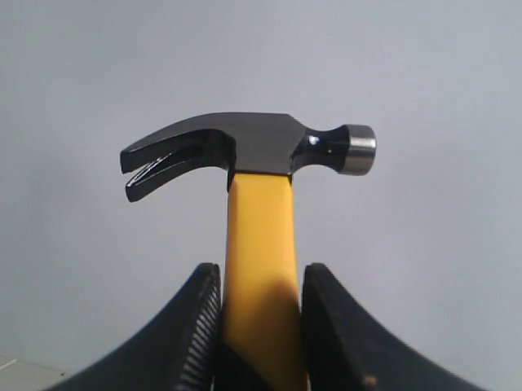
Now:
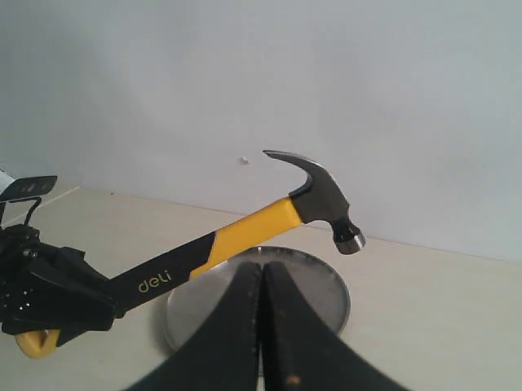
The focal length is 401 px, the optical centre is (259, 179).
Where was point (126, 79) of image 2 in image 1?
[99, 223]
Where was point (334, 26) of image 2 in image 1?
[428, 161]
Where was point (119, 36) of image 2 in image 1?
[100, 167]
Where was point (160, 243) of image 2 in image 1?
out of view
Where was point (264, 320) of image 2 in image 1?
on the gripper
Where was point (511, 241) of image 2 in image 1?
out of view
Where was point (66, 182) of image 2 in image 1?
out of view
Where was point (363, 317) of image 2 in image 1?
out of view
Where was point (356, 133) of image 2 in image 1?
[459, 316]
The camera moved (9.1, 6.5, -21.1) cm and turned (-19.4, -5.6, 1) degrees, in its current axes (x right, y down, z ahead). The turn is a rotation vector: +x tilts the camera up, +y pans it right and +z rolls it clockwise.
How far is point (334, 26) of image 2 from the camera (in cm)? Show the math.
In image 1: (428, 161)
Lens distortion: small
With the camera's turn undone = (428, 161) rotated by (19.4, 5.6, -1) degrees = (491, 8)
Disparity in x = 491 − 334 = 157 px
Pixels from centre = 491 − 259 = 232 px
Depth = (focal length × move right − pixels from centre × move ahead) / disparity = (401 × 9.1 − 232 × (-21.1)) / 157 = (3649.1 − (-4895.2)) / 157 = 8544.3 / 157 = 54.4 cm
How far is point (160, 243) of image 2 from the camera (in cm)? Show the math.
In image 1: out of view, so can't triangulate
Depth ≈ 73.6 cm
